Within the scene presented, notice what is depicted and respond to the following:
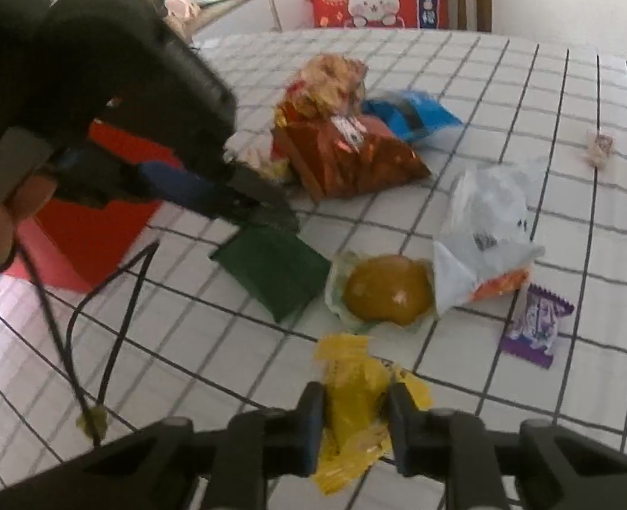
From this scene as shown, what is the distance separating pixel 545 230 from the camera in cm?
25.6

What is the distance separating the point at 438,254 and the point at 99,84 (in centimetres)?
16.8

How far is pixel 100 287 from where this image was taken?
1.044ft

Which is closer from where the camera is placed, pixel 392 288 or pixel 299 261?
pixel 392 288

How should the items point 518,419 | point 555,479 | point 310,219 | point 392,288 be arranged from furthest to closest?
point 310,219
point 392,288
point 518,419
point 555,479

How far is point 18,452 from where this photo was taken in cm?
23.5

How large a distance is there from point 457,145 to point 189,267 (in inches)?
8.94

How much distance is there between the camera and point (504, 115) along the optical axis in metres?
0.354

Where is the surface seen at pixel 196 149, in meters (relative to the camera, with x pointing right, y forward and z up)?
(-0.046, 0.164, 0.041)

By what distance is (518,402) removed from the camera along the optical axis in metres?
0.188

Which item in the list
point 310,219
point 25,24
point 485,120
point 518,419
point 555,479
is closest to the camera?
point 555,479

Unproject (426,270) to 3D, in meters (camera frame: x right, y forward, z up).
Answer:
(0.059, 0.227, -0.008)

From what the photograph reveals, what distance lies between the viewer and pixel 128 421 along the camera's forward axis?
23.4cm

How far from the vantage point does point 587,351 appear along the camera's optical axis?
0.194m

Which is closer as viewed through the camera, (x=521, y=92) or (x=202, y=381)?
(x=202, y=381)

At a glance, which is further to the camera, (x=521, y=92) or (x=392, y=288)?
(x=521, y=92)

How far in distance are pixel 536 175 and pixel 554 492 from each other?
0.931 feet

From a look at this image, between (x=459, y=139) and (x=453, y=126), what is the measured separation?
21 mm

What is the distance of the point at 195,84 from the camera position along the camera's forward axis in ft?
0.444

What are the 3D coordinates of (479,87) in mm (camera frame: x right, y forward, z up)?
(161, 397, 170)

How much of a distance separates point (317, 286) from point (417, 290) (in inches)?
2.48

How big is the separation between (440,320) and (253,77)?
0.420 metres

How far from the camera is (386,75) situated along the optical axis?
1.476 feet
